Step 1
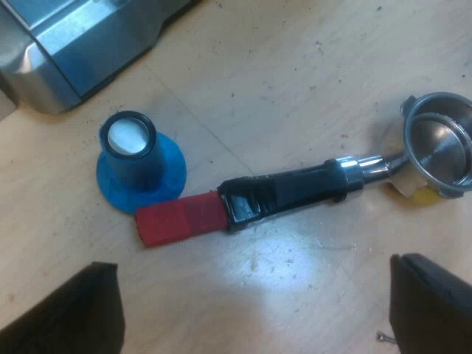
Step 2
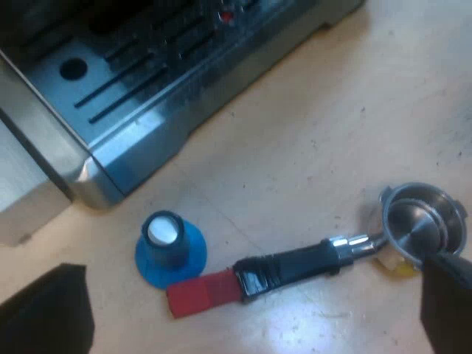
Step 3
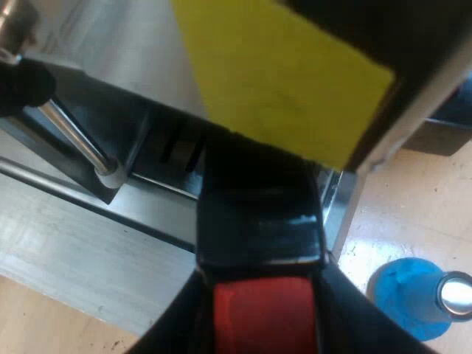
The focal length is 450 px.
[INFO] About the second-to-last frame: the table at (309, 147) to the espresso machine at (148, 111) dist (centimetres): 13.3
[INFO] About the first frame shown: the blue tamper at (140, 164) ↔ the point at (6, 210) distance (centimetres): 10.1
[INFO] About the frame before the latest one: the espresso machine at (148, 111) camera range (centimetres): 30.1
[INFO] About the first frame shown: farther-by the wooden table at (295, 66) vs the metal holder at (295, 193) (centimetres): 4.6
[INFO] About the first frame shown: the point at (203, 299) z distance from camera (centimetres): 25.3
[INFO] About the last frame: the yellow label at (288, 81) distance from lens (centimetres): 5.9
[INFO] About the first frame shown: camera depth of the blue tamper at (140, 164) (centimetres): 20.5
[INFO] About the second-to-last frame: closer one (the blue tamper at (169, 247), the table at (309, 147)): blue tamper
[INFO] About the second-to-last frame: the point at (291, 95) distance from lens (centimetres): 37.5
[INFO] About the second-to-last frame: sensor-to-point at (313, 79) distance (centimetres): 38.1
